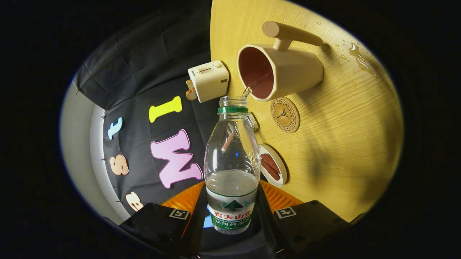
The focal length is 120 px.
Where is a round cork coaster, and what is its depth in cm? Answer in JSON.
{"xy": [283, 110], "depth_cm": 26.3}
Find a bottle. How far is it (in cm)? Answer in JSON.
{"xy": [232, 157], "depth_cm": 10.2}
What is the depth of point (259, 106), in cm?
36.6
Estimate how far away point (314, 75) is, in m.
0.11
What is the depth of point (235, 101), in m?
0.11
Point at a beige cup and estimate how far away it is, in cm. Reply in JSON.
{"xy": [281, 71], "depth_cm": 8.7}
